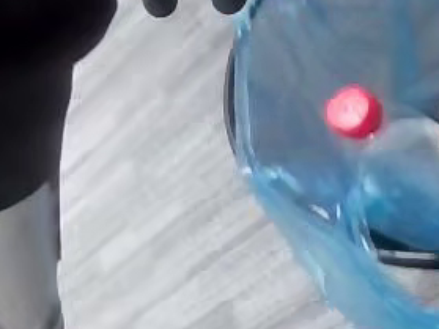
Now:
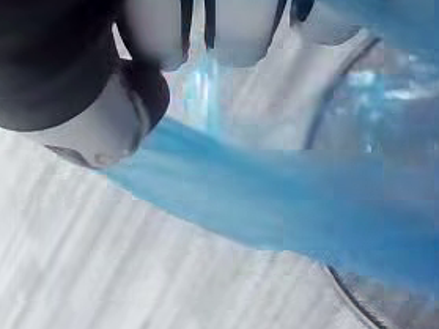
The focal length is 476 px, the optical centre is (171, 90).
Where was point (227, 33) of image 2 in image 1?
moved
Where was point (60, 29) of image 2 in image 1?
on the gripper
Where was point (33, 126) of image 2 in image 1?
on the gripper
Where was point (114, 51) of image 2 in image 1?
on the gripper
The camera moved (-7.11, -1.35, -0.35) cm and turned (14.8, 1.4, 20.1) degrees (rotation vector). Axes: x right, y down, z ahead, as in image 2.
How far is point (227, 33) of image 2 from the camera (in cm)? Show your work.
Same point in image 1: it moved, so can't triangulate
Depth ≈ 11.2 cm
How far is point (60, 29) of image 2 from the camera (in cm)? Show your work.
Same point in image 1: it moves with the camera, so can't triangulate
Depth ≈ 7.1 cm
